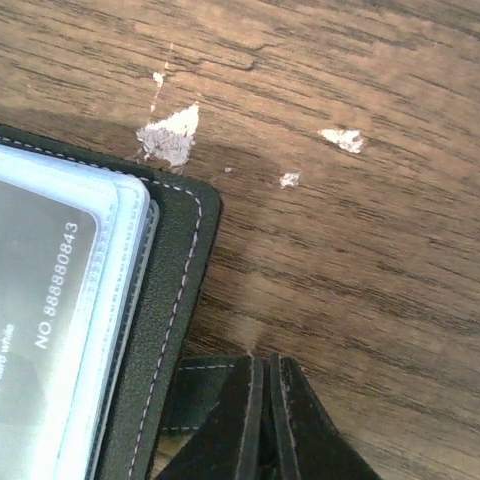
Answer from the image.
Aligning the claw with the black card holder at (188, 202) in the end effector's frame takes 1.6 cm left and 4.5 cm up.
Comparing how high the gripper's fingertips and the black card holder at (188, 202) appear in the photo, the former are lower.
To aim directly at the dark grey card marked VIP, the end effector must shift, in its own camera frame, up.
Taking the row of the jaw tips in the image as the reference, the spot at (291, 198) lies above it.
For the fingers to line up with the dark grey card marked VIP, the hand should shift 5.2 cm left.
